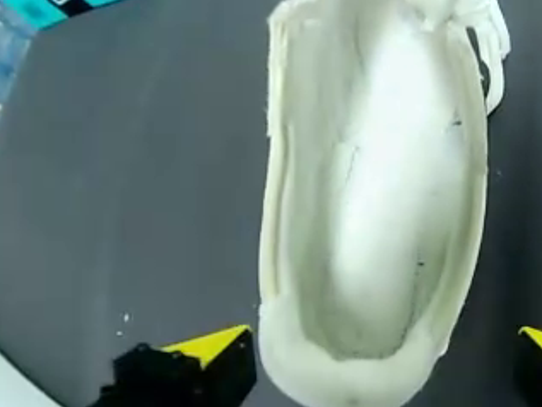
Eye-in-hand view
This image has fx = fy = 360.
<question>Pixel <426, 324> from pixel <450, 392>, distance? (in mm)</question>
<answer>They're about 99 mm apart.</answer>
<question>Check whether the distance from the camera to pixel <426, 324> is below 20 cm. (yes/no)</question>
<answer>Yes</answer>
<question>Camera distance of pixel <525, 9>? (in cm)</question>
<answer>Depth: 18.4 cm.</answer>
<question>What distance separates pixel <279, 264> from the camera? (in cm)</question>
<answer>Depth: 12.6 cm.</answer>
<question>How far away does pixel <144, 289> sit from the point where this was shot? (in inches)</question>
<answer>It's roughly 9.5 in from the lens.</answer>
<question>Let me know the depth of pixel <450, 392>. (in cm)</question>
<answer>The camera is 16.0 cm from pixel <450, 392>.</answer>
